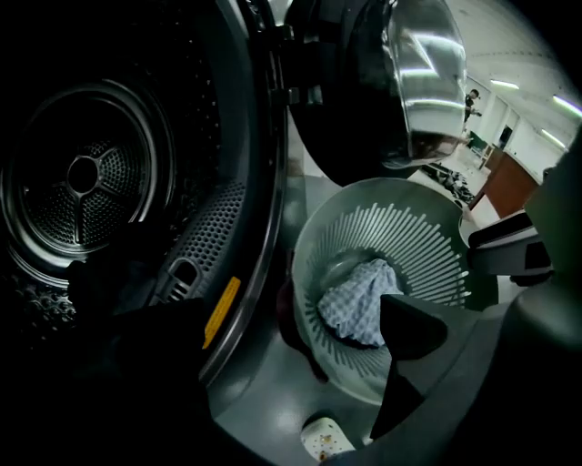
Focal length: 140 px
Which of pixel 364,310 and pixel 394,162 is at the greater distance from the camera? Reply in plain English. Pixel 364,310.
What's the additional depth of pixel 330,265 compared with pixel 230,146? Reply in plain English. About 0.268 meters.
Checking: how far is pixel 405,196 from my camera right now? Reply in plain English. 0.233 meters.
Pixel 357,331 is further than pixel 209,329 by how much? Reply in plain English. 0.138 meters.
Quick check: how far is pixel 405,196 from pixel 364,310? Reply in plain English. It's about 0.268 meters.
